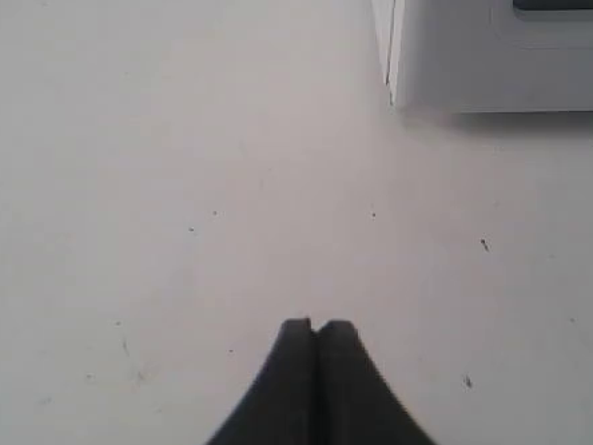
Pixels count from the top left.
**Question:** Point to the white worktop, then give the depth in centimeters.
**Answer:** (86, 169), 35 cm

